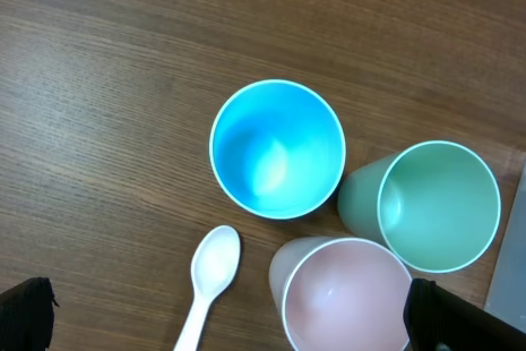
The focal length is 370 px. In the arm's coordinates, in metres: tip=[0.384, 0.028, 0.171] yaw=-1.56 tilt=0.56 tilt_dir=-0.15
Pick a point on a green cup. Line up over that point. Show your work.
Green cup: at (420, 198)
Where the gripper would land: (205, 235)
Offset right in the picture ≈ 0.158 m
Offset up in the picture ≈ 0.028 m
Picture right, in the arm's axes = (cos(yaw), sin(yaw)) = (cos(-1.56), sin(-1.56)) = (0.011, -1.000)
Picture up, in the arm's axes = (-sin(yaw), cos(yaw)) = (1.000, 0.011)
Move = offset right × picture right + offset up × picture up = 0.158 × (0.011, -1.000) + 0.028 × (1.000, 0.011) = (0.030, -0.158) m
New position = tip + move = (0.384, 0.028) + (0.030, -0.158) = (0.414, -0.130) m
Distance to move = √(0.030² + (-0.158)²) = 0.161 m
Lined up before the move (within 0.02 m)? 0.161 ≥ 0.02, so no
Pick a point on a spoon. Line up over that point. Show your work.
Spoon: at (214, 265)
Where the gripper would land: (205, 235)
Offset right in the picture ≈ 0.007 m
Offset up in the picture ≈ -0.022 m
Picture right, in the arm's axes = (cos(yaw), sin(yaw)) = (cos(-1.56), sin(-1.56)) = (0.011, -1.000)
Picture up, in the arm's axes = (-sin(yaw), cos(yaw)) = (1.000, 0.011)
Move = offset right × picture right + offset up × picture up = 0.007 × (0.011, -1.000) + (-0.022) × (1.000, 0.011) = (-0.022, -0.007) m
New position = tip + move = (0.384, 0.028) + (-0.022, -0.007) = (0.362, 0.021) m
Distance to move = √((-0.022)² + (-0.007)²) = 0.023 m
Lined up before the move (within 0.02 m)? 0.023 ≥ 0.02, so no
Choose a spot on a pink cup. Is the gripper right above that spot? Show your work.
Pink cup: at (364, 340)
Where the gripper would land: (205, 235)
Offset right in the picture ≈ 0.091 m
Offset up in the picture ≈ -0.055 m
Picture right, in the arm's axes = (cos(yaw), sin(yaw)) = (cos(-1.56), sin(-1.56)) = (0.011, -1.000)
Picture up, in the arm's axes = (-sin(yaw), cos(yaw)) = (1.000, 0.011)
Move = offset right × picture right + offset up × picture up = 0.091 × (0.011, -1.000) + (-0.055) × (1.000, 0.011) = (-0.054, -0.092) m
New position = tip + move = (0.384, 0.028) + (-0.054, -0.092) = (0.330, -0.064) m
Distance to move = √((-0.054)² + (-0.092)²) = 0.107 m
Lined up (within 0.02 m)? 0.107 ≥ 0.02, so no
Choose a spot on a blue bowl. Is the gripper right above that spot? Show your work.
Blue bowl: at (277, 135)
Where the gripper would land: (205, 235)
Offset right in the picture ≈ 0.052 m
Offset up in the picture ≈ 0.074 m
Picture right, in the arm's axes = (cos(yaw), sin(yaw)) = (cos(-1.56), sin(-1.56)) = (0.011, -1.000)
Picture up, in the arm's axes = (-sin(yaw), cos(yaw)) = (1.000, 0.011)
Move = offset right × picture right + offset up × picture up = 0.052 × (0.011, -1.000) + 0.074 × (1.000, 0.011) = (0.075, -0.051) m
New position = tip + move = (0.384, 0.028) + (0.075, -0.051) = (0.459, -0.023) m
Distance to move = √(0.075² + (-0.051)²) = 0.091 m
Lined up (within 0.02 m)? 0.091 ≥ 0.02, so no
